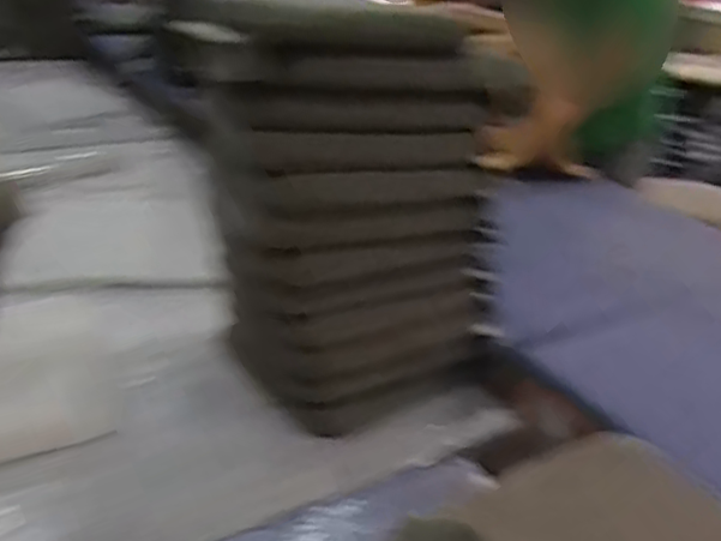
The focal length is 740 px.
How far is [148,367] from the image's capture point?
1.527 metres

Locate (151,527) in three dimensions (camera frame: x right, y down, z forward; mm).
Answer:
(-320, 394, 1142)

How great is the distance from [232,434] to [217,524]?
222 mm

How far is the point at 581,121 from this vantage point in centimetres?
240.3

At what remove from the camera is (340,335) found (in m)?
1.334

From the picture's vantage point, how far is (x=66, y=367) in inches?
57.95

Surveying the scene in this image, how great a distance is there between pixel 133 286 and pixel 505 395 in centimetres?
96.9

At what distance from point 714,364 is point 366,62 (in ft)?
2.836

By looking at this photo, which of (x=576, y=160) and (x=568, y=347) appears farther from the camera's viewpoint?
(x=576, y=160)

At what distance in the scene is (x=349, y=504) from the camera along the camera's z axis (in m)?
1.190

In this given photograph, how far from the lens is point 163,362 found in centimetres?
155.4

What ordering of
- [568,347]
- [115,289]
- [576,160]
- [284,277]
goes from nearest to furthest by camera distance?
1. [284,277]
2. [568,347]
3. [115,289]
4. [576,160]

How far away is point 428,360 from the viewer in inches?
54.93

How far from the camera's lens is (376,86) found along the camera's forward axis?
1.327m

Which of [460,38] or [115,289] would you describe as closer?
[460,38]

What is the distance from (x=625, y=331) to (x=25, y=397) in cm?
111.1

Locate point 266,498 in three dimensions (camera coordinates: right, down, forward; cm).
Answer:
(-15.2, 37.1, 120.5)

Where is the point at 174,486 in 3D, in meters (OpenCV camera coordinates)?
(-0.305, 0.354, 1.220)

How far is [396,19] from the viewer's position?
125.5cm

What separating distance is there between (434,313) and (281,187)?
38.7cm

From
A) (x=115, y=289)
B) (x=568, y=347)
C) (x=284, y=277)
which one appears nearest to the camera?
(x=284, y=277)

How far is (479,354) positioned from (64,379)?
31.66 inches

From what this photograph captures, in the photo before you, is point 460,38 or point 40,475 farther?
point 460,38
